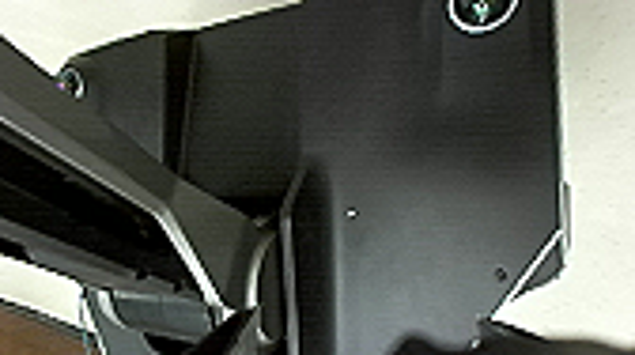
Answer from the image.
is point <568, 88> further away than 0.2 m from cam yes
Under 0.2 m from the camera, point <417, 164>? no
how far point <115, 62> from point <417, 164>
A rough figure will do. approximately 0.43 m
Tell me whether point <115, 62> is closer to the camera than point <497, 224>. no
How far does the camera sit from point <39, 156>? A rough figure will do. approximately 0.17 m
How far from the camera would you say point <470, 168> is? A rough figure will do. approximately 0.30 m
